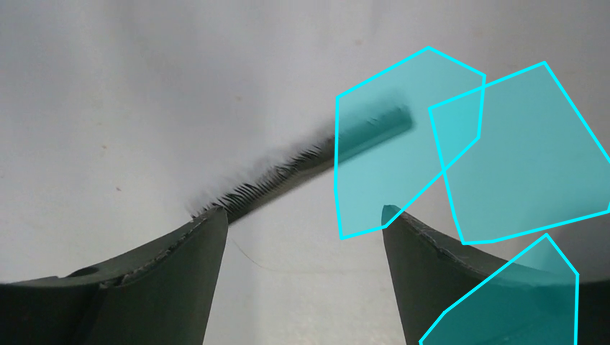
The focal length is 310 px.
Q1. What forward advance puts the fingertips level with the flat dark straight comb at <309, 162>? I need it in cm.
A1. 6.8 cm

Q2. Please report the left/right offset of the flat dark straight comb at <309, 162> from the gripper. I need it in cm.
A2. Right 0.3 cm

